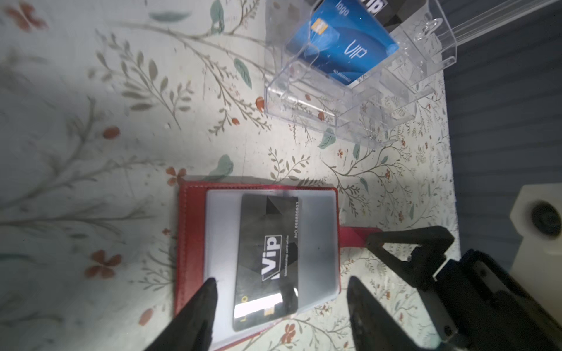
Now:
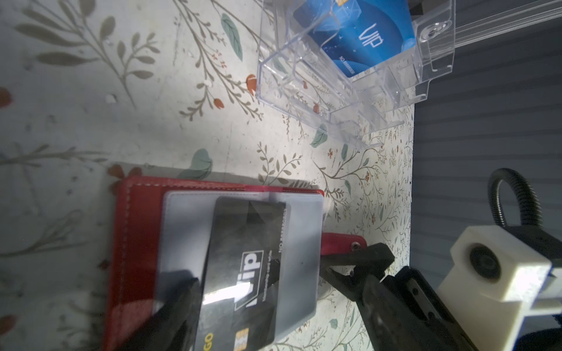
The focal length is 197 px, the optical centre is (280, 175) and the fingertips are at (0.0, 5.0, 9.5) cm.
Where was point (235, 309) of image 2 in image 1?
[262, 279]
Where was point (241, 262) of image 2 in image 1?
[264, 243]
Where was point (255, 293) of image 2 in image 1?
[278, 269]
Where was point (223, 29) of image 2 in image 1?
[236, 68]
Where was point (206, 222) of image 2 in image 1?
[236, 212]
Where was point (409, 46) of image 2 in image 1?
[393, 50]
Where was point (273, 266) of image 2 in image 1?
[291, 249]
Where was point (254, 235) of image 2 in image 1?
[273, 223]
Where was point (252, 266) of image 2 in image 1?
[273, 247]
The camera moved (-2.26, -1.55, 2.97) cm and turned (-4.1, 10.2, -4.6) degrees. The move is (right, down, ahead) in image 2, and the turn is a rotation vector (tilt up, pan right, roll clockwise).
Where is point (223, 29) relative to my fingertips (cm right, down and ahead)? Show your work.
In image 1: (236, 68)
Lens distortion: small, but non-square pixels can throw off triangulation
Depth ≈ 11.3 cm
Right of the camera ≈ -3.3 cm
Down from the camera ≈ -7.9 cm
From the fingertips = (right, down, depth) − fingertips = (-3.3, -7.9, 11.3) − (0.0, 5.0, 9.5) = (-3.3, -12.9, 1.8) cm
Between the fingers? no
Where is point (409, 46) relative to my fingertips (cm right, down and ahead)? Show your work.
In image 1: (393, 50)
Lens distortion: small
With the camera's turn undone = (393, 50) rotated by (4.1, -10.2, 4.6) degrees = (364, 49)
Disparity in x = 364 − 409 = -45 px
Pixels from centre = 364 − 280 = 84 px
Depth = (focal length × move right − pixels from centre × move ahead) / disparity = (197 × (-2.26) − 84 × 2.97) / (-45) = (-445.22 − 249.48) / (-45) = -694.7 / (-45) = 15.4 cm
Right of the camera ≈ 10.1 cm
Down from the camera ≈ -9.5 cm
From the fingertips = (right, down, depth) − fingertips = (10.1, -9.5, 15.4) − (0.0, 5.0, 9.5) = (10.1, -14.5, 5.9) cm
Between the fingers? no
